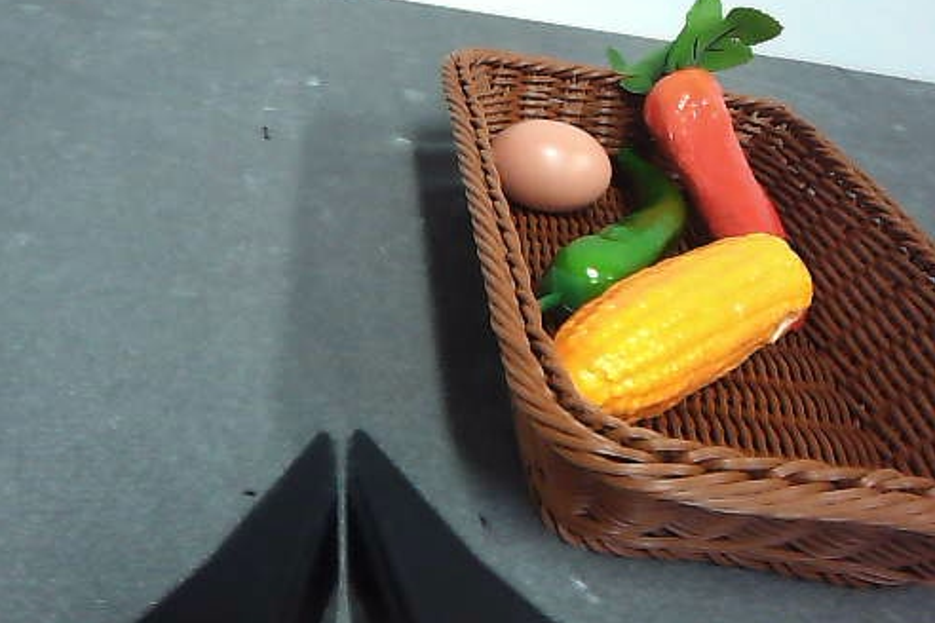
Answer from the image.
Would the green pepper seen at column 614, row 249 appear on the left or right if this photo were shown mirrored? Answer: Left
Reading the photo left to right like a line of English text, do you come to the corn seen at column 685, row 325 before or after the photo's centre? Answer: After
